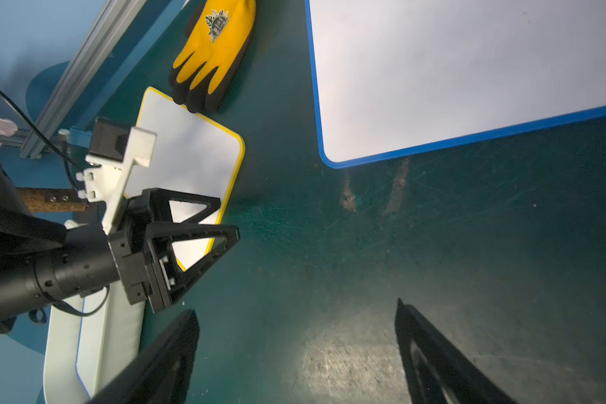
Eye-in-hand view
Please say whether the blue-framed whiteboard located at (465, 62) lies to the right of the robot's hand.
Yes
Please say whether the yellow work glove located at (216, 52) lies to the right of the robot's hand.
No
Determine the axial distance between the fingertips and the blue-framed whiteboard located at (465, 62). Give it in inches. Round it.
Approximately 6 in
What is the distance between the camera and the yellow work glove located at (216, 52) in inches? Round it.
Approximately 12 in
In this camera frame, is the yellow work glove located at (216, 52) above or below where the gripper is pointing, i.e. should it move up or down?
Up
